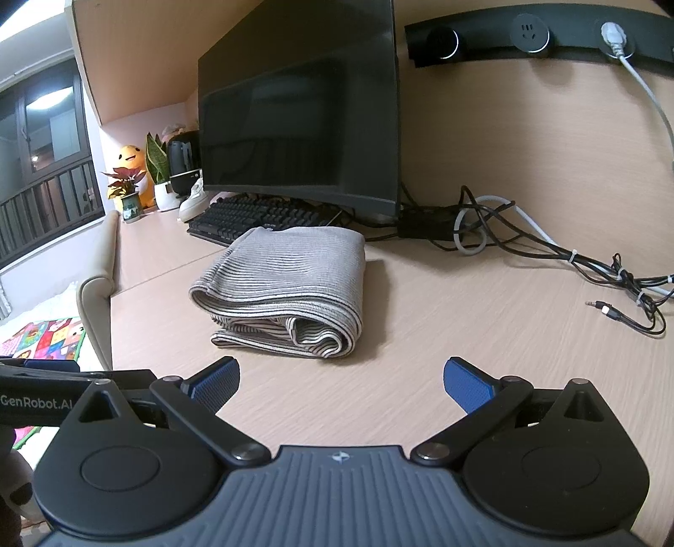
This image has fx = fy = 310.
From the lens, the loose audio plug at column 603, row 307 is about 27 centimeters away.
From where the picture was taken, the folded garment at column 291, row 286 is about 28 centimeters away.
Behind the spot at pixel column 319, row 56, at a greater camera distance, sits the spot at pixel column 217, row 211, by 34 centimeters.
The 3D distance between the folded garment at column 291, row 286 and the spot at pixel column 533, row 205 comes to 36 centimeters.
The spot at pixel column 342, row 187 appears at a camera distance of 40 centimeters.
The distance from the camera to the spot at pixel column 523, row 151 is 36 centimeters.
